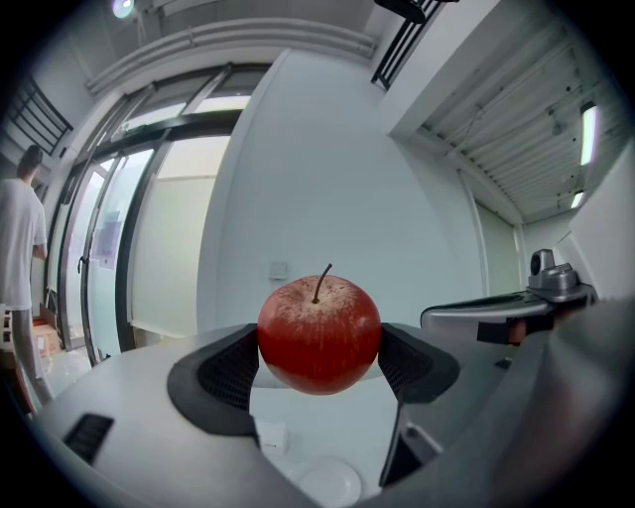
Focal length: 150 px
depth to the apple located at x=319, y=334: 5.7 centimetres
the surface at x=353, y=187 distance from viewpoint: 81.8 centimetres
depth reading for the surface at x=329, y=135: 85.5 centimetres
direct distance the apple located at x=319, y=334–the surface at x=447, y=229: 143.2 centimetres
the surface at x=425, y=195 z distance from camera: 98.1 centimetres
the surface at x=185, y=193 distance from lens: 87.2 centimetres
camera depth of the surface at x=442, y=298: 86.3 centimetres
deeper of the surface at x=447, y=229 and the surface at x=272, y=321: the surface at x=447, y=229
